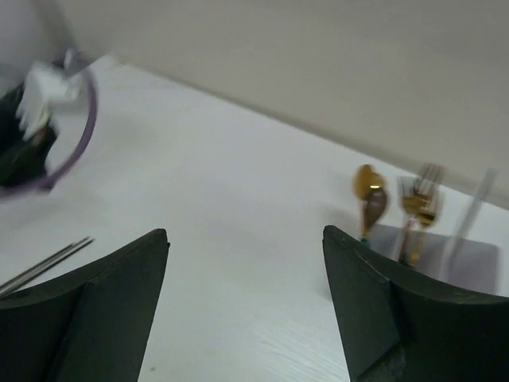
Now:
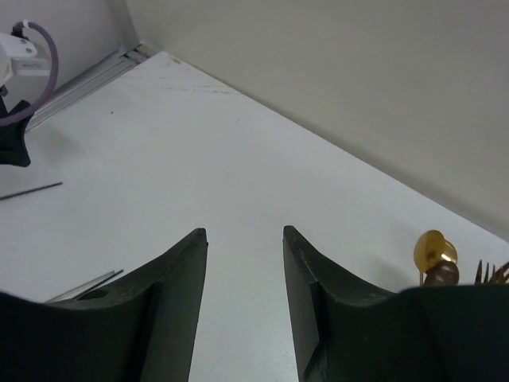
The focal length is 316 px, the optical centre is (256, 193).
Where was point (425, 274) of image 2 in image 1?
[363, 203]
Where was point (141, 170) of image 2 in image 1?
[102, 163]
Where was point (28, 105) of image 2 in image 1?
moved
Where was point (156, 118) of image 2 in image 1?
[109, 115]
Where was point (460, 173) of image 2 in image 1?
[381, 126]
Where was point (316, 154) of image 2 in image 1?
[263, 130]
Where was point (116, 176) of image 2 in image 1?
[78, 171]
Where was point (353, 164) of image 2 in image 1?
[295, 134]
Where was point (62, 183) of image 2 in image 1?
hidden
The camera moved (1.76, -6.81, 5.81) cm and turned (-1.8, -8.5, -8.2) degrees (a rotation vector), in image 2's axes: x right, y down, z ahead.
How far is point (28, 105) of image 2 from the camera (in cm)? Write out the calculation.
Same point in image 1: it moved, so can't triangulate
Depth ≈ 40.1 cm
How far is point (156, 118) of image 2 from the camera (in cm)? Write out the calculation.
Same point in image 1: (109, 115)
Lens distortion: small
With the camera's turn undone = (109, 115) rotated by (1.8, 8.5, 8.2) degrees = (174, 93)
Parallax in y = 93 − 118 = -25 px
Pixels from centre = 93 − 193 = -100 px
Depth = (focal length × move down − pixels from centre × move ahead) ÷ parallax = (316 × (-6.81) − (-100) × 5.81) ÷ (-25) = (-2151.96 − (-581)) ÷ (-25) = -1570.96 ÷ (-25) = 62.8 cm
